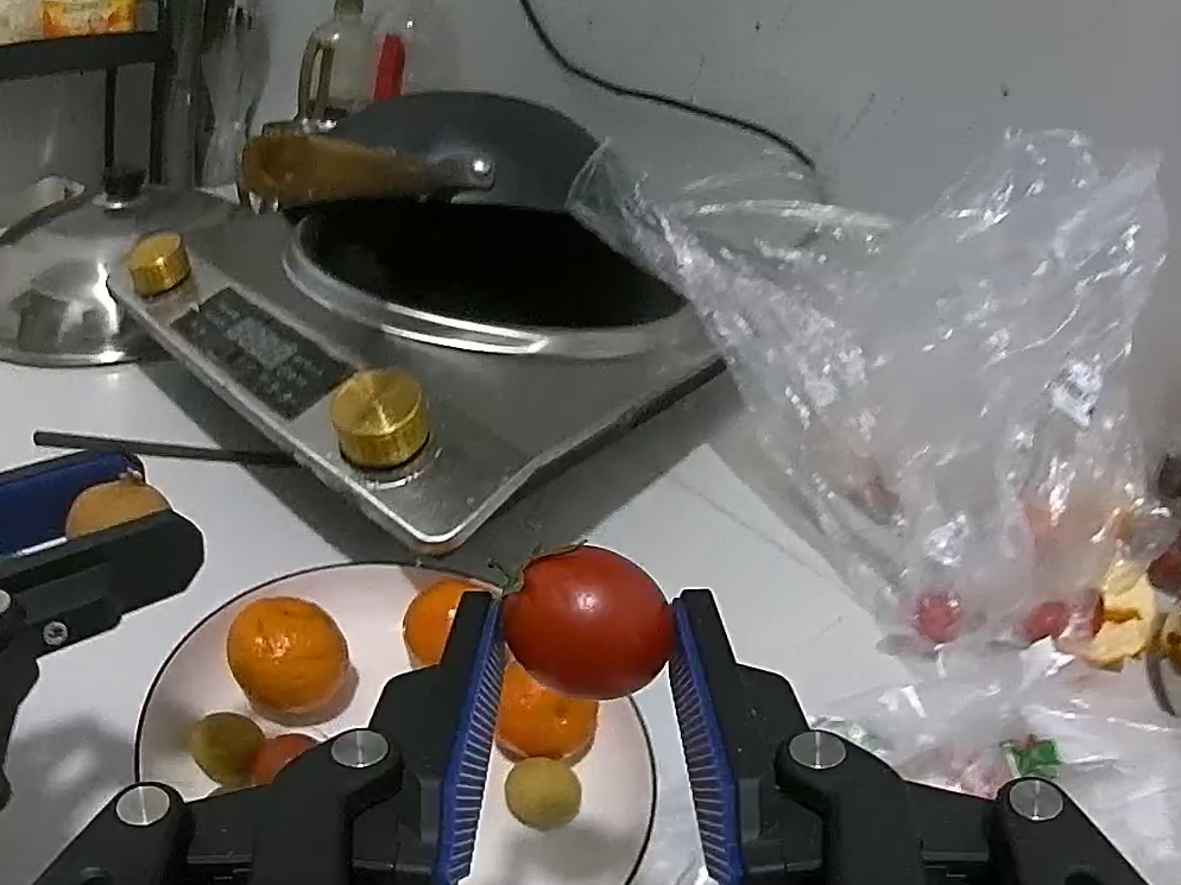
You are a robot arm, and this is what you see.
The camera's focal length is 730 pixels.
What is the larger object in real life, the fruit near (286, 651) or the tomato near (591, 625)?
The fruit

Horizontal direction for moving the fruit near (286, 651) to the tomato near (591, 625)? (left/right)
Right

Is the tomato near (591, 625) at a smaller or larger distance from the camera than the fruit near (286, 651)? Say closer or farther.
Closer

